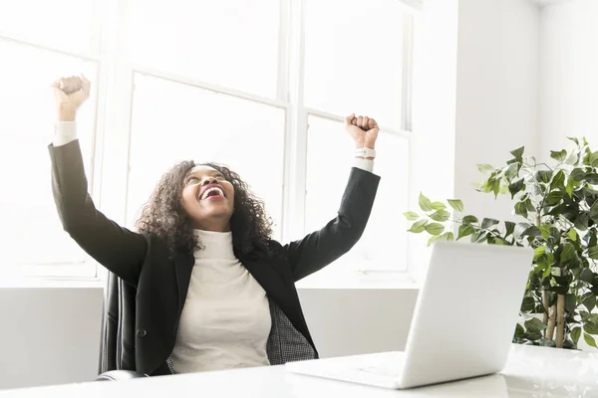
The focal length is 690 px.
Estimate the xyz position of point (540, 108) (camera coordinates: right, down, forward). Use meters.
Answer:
(1.67, -0.62, 4.73)

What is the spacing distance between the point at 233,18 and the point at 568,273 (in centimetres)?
186

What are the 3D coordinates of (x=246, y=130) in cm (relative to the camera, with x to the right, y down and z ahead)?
(-25, -32, 322)

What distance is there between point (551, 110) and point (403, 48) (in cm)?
125

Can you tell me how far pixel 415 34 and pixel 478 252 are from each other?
3255 millimetres

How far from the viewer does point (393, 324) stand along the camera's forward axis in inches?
139

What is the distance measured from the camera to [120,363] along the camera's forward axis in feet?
6.51

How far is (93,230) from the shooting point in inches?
77.7

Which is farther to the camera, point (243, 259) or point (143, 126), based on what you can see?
point (143, 126)

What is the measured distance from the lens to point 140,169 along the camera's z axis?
279cm

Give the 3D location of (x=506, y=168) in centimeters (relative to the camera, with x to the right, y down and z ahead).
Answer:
(81, -12, 268)

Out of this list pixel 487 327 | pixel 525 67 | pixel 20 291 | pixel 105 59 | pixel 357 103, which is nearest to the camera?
pixel 487 327

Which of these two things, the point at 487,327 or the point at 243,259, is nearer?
the point at 487,327

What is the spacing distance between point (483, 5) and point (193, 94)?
83.0 inches

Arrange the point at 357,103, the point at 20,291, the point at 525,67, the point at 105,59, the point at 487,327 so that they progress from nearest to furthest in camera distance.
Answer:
the point at 487,327 < the point at 20,291 < the point at 105,59 < the point at 357,103 < the point at 525,67

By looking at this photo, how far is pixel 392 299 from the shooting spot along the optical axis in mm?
3539

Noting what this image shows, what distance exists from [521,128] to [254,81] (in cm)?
209

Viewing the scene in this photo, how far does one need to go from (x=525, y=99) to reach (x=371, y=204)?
96.1 inches

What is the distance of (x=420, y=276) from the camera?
3.93 metres

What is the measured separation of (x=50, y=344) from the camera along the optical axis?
85.5 inches

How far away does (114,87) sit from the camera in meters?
2.62

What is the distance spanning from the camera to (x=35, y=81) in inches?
97.4
